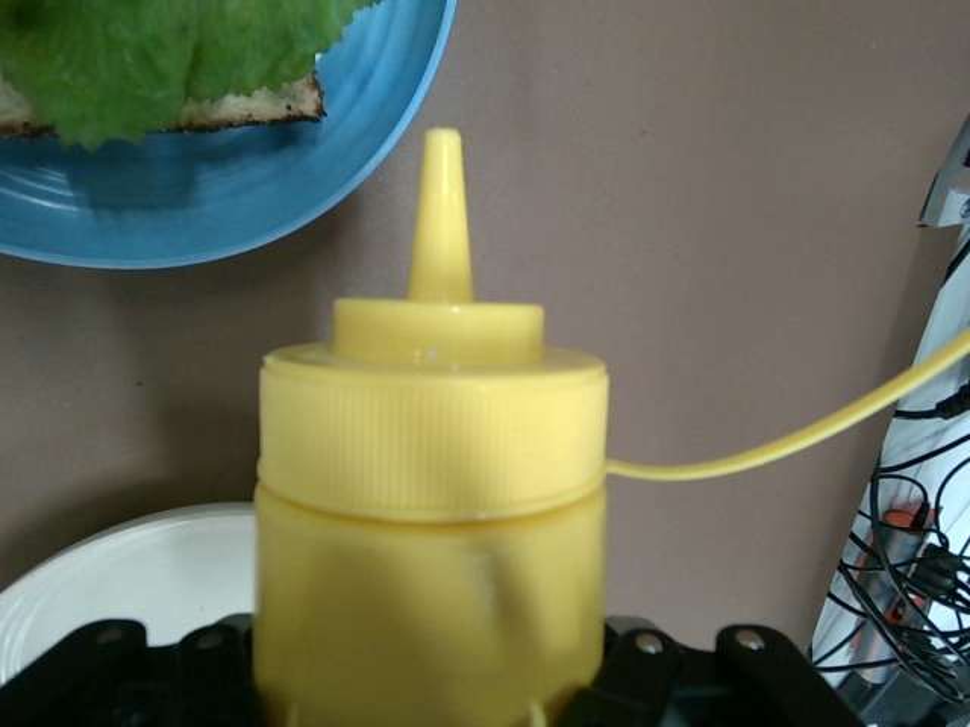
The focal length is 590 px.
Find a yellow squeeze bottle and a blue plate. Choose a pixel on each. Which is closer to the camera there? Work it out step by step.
Yellow squeeze bottle: pixel (432, 461), depth: about 7.4 cm
Blue plate: pixel (179, 197), depth: about 18.9 cm
Compare the depths: 7.4 < 18.9
Answer: yellow squeeze bottle
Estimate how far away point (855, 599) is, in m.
0.508
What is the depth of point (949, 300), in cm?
39.4
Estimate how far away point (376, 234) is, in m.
0.227
